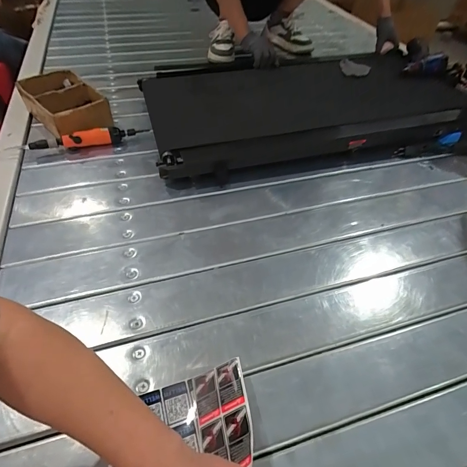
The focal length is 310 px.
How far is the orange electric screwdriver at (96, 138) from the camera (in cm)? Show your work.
Opposite edges: (29, 142), (150, 130)
Actual size parallel to the image plane ~ 32.6 cm
Size in pixels = sqrt((150 - 29)**2 + (142 - 130)**2) = 122 px
Depth = focal length * actual size / size in pixels = 310 * 32.6 / 122 = 82.8 cm
